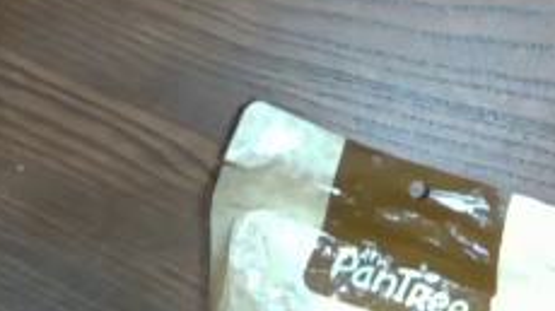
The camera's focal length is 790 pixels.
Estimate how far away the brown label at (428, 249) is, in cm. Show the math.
True span ~ 6.9 cm
Opposite edges: (327, 217), (494, 271)
Span in the image = sqrt((494 - 327)**2 + (271 - 217)**2) = 176 px
Distance = focal length * true span / span in the image = 790 * 6.9 / 176 = 31.0 cm
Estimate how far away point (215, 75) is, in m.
0.327
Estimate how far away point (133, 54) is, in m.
0.329
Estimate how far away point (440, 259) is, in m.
0.303
